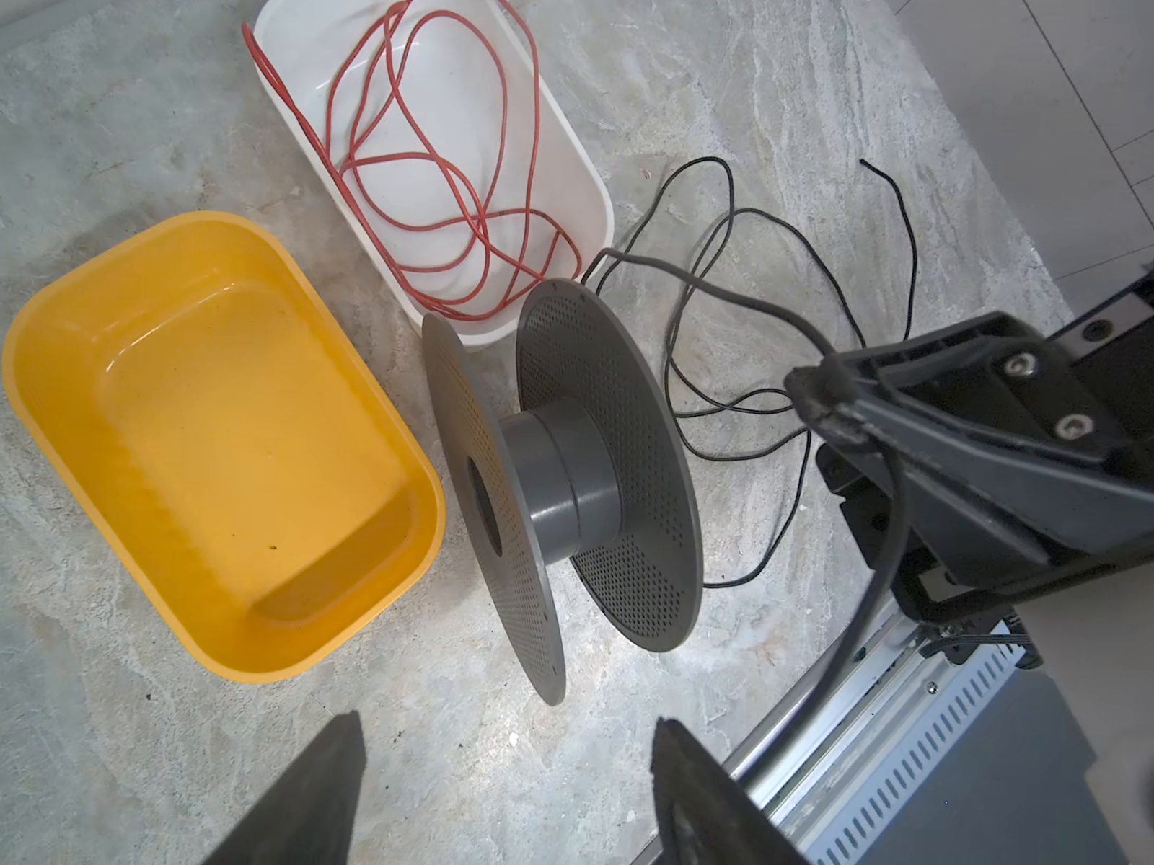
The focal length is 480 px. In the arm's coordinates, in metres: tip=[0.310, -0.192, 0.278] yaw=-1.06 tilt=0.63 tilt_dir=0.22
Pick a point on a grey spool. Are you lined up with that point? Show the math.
Grey spool: at (569, 480)
Where the gripper would land, going straight down: (428, 585)
Gap right in the picture ≈ 0.059 m
Gap up in the picture ≈ 0.059 m
Picture right, in the arm's axes = (cos(yaw), sin(yaw)) = (cos(-1.06), sin(-1.06)) = (0.489, -0.872)
Picture up, in the arm's axes = (-sin(yaw), cos(yaw)) = (0.872, 0.489)
Move = gap right × picture right + gap up × picture up = 0.059 × (0.489, -0.872) + 0.059 × (0.872, 0.489) = (0.080, -0.023) m
Goal = tip + move = (0.310, -0.192) + (0.080, -0.023) = (0.390, -0.215) m
Length of the move = √(0.080² + (-0.023)²) = 0.083 m
Lined up (within 0.02 m)? 0.083 ≥ 0.02, so no
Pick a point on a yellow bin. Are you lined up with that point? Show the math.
Yellow bin: at (214, 449)
Where the gripper would land, going straight down: (428, 585)
Gap right in the picture ≈ -0.145 m
Gap up in the picture ≈ 0.089 m
Picture right, in the arm's axes = (cos(yaw), sin(yaw)) = (cos(-1.06), sin(-1.06)) = (0.489, -0.872)
Picture up, in the arm's axes = (-sin(yaw), cos(yaw)) = (0.872, 0.489)
Move = gap right × picture right + gap up × picture up = -0.145 × (0.489, -0.872) + 0.089 × (0.872, 0.489) = (0.007, 0.170) m
Goal = tip + move = (0.310, -0.192) + (0.007, 0.170) = (0.317, -0.022) m
Length of the move = √(0.007² + 0.170²) = 0.170 m
Lined up (within 0.02 m)? 0.170 ≥ 0.02, so no
